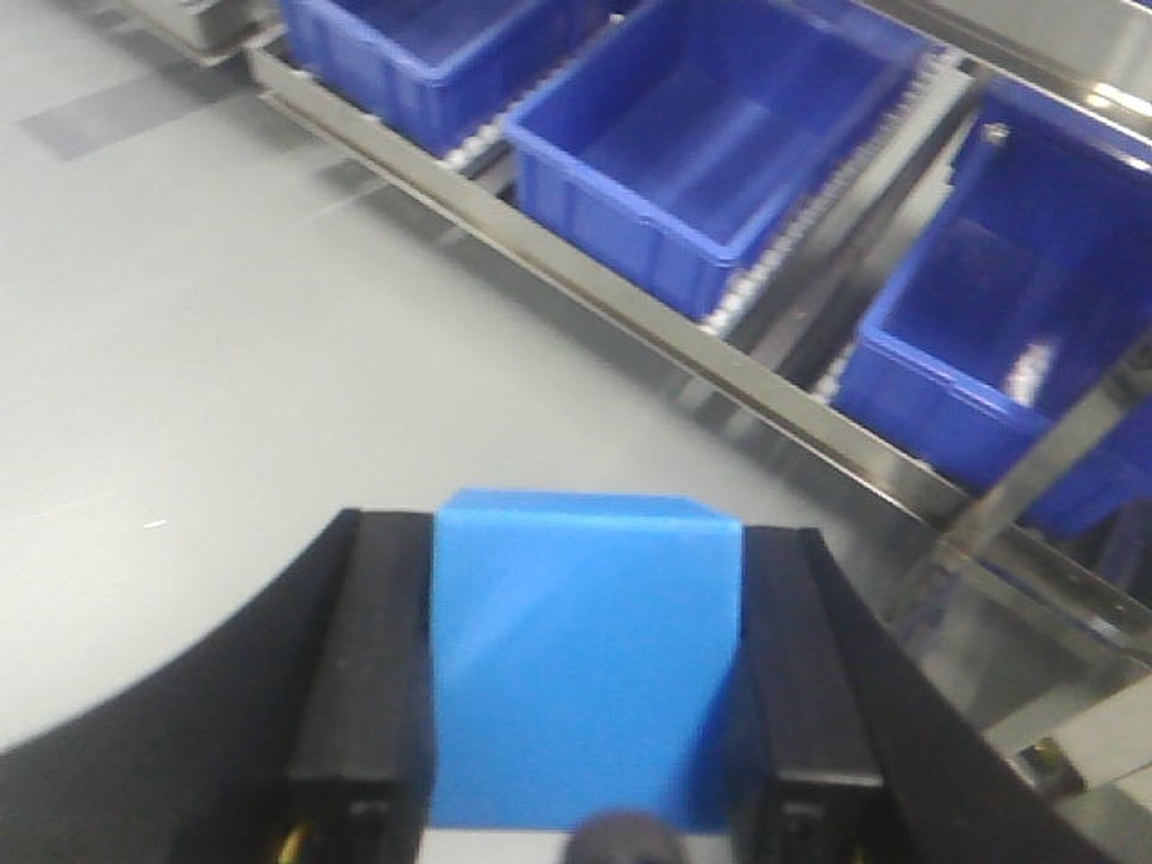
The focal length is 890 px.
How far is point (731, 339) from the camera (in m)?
1.23
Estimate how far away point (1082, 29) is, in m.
0.59
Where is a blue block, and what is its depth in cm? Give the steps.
Location: (585, 611)
Edge pixels: (581, 819), (588, 495)
Span in the image = sqrt((588 - 581)**2 + (819 - 495)**2) = 324 px
Real span ~ 4.2 cm
Depth = focal length * real span / span in the image = 890 * 4.2 / 324 = 11.5 cm
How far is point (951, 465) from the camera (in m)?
1.05
